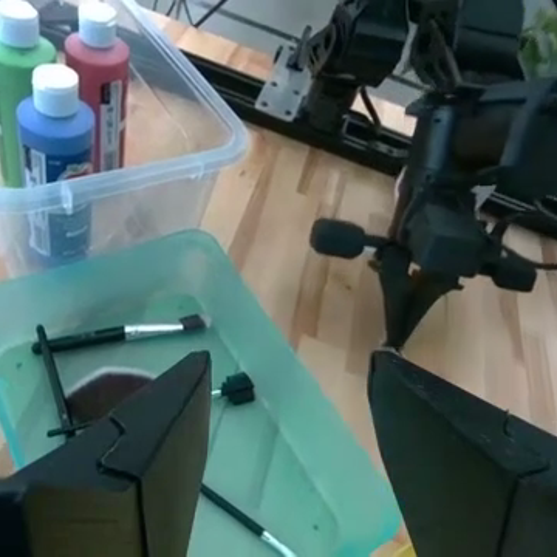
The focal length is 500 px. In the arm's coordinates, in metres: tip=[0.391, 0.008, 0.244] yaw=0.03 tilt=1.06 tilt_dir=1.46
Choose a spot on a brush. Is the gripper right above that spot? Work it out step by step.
Brush: at (123, 333)
Going straight down, the gripper lands: below the image
Error right in the image ≈ -0.050 m
Error up in the image ≈ 0.167 m
Image right, in the arm's axes = (cos(yaw), sin(yaw)) = (cos(0.03), sin(0.03)) = (1.000, 0.030)
Image up, in the arm's axes = (-sin(yaw), cos(yaw)) = (-0.030, 1.000)
Move = error right × image right + error up × image up = -0.050 × (1.000, 0.030) + 0.167 × (-0.030, 1.000) = (-0.055, 0.166) m
Goal = tip + move = (0.391, 0.008) + (-0.055, 0.166) = (0.336, 0.174) m
Length of the move = √((-0.055)² + 0.166²) = 0.175 m
Lined up (within 0.02 m)? 0.175 ≥ 0.02, so no
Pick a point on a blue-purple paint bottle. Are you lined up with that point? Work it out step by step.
Blue-purple paint bottle: at (56, 121)
Going straight down, the gripper lands: below the image
Error right in the image ≈ -0.110 m
Error up in the image ≈ 0.233 m
Image right, in the arm's axes = (cos(yaw), sin(yaw)) = (cos(0.03), sin(0.03)) = (1.000, 0.030)
Image up, in the arm's axes = (-sin(yaw), cos(yaw)) = (-0.030, 1.000)
Move = error right × image right + error up × image up = -0.110 × (1.000, 0.030) + 0.233 × (-0.030, 1.000) = (-0.117, 0.230) m
Goal = tip + move = (0.391, 0.008) + (-0.117, 0.230) = (0.274, 0.238) m
Length of the move = √((-0.117)² + 0.230²) = 0.258 m
Lined up (within 0.02 m)? 0.258 ≥ 0.02, so no
